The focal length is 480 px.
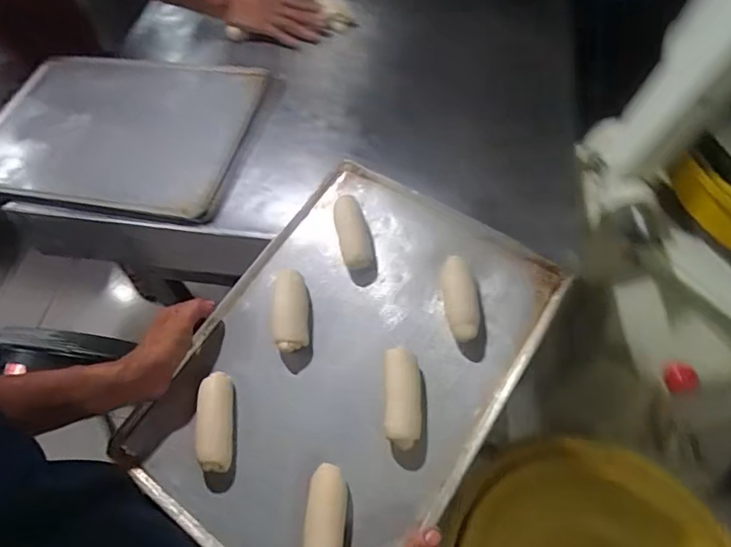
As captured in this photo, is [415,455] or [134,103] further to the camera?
[134,103]

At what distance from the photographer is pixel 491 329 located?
51.8 cm

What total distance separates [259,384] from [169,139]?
1.409 feet

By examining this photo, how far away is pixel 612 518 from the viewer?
2.285 ft

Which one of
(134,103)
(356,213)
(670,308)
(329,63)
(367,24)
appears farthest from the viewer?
(367,24)

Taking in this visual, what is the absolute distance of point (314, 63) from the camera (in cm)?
85.6

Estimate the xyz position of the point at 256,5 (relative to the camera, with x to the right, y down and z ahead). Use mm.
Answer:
(-195, -483, 862)

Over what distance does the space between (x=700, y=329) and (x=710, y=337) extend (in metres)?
0.015

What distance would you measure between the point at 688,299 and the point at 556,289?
0.234 meters

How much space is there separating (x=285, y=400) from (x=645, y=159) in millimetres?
538

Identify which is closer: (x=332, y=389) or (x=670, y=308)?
(x=332, y=389)

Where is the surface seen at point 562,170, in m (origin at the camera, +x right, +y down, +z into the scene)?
(0.274, -0.144, 0.668)

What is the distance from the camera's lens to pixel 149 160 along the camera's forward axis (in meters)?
0.766

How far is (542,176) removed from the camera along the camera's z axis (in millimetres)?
689

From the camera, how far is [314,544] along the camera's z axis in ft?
1.432

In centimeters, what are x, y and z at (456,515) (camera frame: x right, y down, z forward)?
(14.9, 39.6, 78.4)

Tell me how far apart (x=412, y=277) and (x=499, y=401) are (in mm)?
167

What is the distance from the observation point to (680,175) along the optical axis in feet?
1.968

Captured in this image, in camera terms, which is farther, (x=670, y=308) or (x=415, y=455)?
(x=670, y=308)

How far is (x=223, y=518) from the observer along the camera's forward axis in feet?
1.623

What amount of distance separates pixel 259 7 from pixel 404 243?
0.577 metres

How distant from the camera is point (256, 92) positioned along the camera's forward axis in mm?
788

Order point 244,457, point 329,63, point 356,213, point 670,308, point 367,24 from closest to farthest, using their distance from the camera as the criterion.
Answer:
point 244,457 < point 356,213 < point 670,308 < point 329,63 < point 367,24
